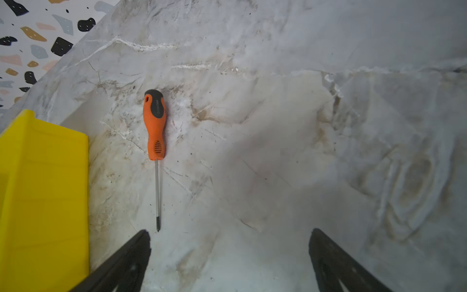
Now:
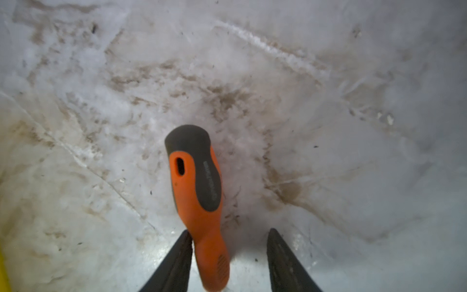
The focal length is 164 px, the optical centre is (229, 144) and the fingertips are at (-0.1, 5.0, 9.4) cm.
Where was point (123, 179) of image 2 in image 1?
[138, 138]
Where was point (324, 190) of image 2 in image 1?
[216, 108]
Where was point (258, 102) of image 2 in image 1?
[186, 86]
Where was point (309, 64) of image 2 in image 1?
[203, 65]
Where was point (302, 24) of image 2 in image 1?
[199, 54]
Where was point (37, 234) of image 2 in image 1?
[104, 178]
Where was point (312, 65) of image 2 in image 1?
[204, 64]
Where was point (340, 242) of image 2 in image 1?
[227, 129]
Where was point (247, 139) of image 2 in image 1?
[183, 101]
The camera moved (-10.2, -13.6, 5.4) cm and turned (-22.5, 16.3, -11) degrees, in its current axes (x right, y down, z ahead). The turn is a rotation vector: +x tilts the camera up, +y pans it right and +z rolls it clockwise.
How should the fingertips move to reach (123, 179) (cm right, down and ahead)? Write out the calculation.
Match in image 1: (138, 138)
Lens distortion: small
Without the rotation = (138, 138) rotated by (22.5, -16.3, 11) degrees = (54, 26)
Shift in y = 26 - 179 = -153 px
Pixels from centre = 26 - 144 = -118 px
Depth = (focal length * move down - pixels from centre * move ahead) / shift = (164 * (-13.6) - (-118) * 5.4) / (-153) = (-2230.4 - (-637.2)) / (-153) = -1593.2 / (-153) = 10.4 cm
Right of the camera = (x - centre x) * depth / focal length = (123 - 229) * 10.4 / 164 = -6.7 cm
Down from the camera = (y - centre y) * depth / focal length = (179 - 144) * 10.4 / 164 = 2.2 cm
From the fingertips = (right, down, depth) - fingertips = (-6.7, 2.2, 10.4) - (-0.1, 5.0, 9.4) = (-6.6, -2.8, 1.0) cm
Between the fingers? no
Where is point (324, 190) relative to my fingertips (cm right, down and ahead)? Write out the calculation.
Match in image 1: (216, 108)
Lens distortion: small
Without the rotation = (216, 108) rotated by (22.5, -16.3, 11) degrees = (175, 16)
Shift in y = 16 - 190 = -174 px
Pixels from centre = 16 - 144 = -128 px
Depth = (focal length * move down - pixels from centre * move ahead) / shift = (164 * (-13.6) - (-128) * 5.4) / (-174) = (-2230.4 - (-691.2)) / (-174) = -1539.2 / (-174) = 8.8 cm
Right of the camera: about 5.1 cm
Down from the camera: about 2.3 cm
From the fingertips = (right, down, depth) - fingertips = (5.1, 2.3, 8.8) - (-0.1, 5.0, 9.4) = (5.2, -2.7, -0.6) cm
Between the fingers? no
